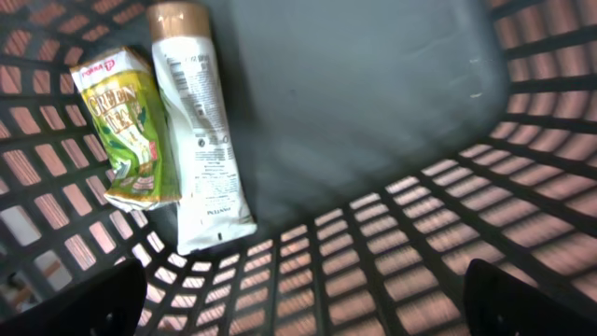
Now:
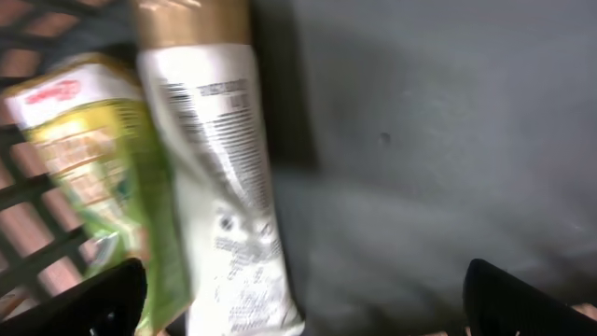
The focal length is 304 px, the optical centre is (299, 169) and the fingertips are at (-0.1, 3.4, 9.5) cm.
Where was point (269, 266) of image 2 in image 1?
[227, 164]
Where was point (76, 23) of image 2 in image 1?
[108, 33]
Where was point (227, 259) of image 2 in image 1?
[201, 165]
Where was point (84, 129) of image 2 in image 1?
[118, 86]
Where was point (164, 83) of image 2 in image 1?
[165, 58]
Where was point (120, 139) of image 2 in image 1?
[139, 91]
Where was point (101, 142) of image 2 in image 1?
[128, 92]
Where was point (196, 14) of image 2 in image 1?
[181, 22]
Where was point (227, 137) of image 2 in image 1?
[200, 85]
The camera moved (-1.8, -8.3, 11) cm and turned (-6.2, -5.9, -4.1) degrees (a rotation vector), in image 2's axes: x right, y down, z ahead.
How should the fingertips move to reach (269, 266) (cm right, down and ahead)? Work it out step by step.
Match in image 1: (227, 164)
Lens distortion: small
Without the rotation = (227, 164) rotated by (6.2, 5.9, 4.1) degrees = (261, 127)
Disparity in y = 127 − 266 = -139 px
Pixels from centre = 127 − 169 = -42 px
Depth = (focal length × move down − pixels from centre × move ahead) ÷ disparity = (304 × (-8.3) − (-42) × 11) ÷ (-139) = (-2523.2 − (-462)) ÷ (-139) = -2061.2 ÷ (-139) = 14.8 cm
Right of the camera = (x − centre x) × depth ÷ focal length = (269 − 299) × 14.8 ÷ 304 = -1.5 cm
Down from the camera = (y − centre y) × depth ÷ focal length = (266 − 169) × 14.8 ÷ 304 = 4.7 cm
From the fingertips = (right, down, depth) − fingertips = (-1.5, 4.7, 14.8) − (-0.1, 3.4, 9.5) = (-1.4, 1.3, 5.3) cm
Would the fingertips close on that exact spot? no
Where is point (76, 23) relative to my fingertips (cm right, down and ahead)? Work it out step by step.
Match in image 1: (108, 33)
Lens distortion: small
Without the rotation = (108, 33) rotated by (6.2, 5.9, 4.1) degrees = (151, -12)
Disparity in x = 151 − 76 = 75 px
Pixels from centre = 151 − 299 = -148 px
Depth = (focal length × move right − pixels from centre × move ahead) ÷ disparity = (304 × (-1.8) − (-148) × 11) ÷ 75 = (-547.2 − (-1628)) ÷ 75 = 1080.8 ÷ 75 = 14.4 cm
Right of the camera ≈ -10.7 cm
Down from the camera ≈ -7.0 cm
From the fingertips = (right, down, depth) − fingertips = (-10.7, -7.0, 14.4) − (-0.1, 3.4, 9.5) = (-10.6, -10.4, 4.9) cm
Would the fingertips close on that exact spot? no
